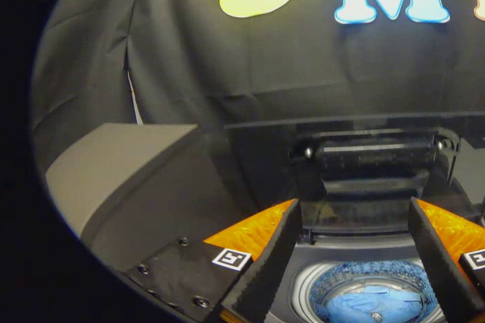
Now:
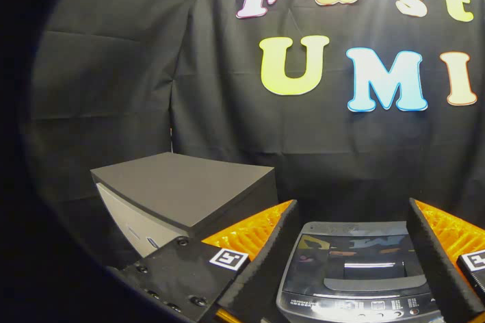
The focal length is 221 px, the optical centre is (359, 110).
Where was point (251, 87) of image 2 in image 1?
[209, 16]
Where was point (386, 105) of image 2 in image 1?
[392, 14]
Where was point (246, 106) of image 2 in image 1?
[205, 40]
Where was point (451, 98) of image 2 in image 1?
[479, 12]
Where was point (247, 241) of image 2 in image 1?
on the gripper
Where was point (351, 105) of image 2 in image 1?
[340, 15]
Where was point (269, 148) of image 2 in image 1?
[236, 88]
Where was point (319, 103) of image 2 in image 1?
[295, 19]
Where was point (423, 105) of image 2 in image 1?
[444, 16]
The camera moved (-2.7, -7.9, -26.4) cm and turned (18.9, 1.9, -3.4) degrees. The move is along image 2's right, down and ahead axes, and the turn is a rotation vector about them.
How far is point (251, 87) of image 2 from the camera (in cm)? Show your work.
Same point in image 1: (209, 16)
Lens distortion: too large to triangulate
Depth ≈ 86.7 cm
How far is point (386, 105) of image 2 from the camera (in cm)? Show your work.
Same point in image 1: (392, 14)
Lens distortion: too large to triangulate
Depth ≈ 90.0 cm
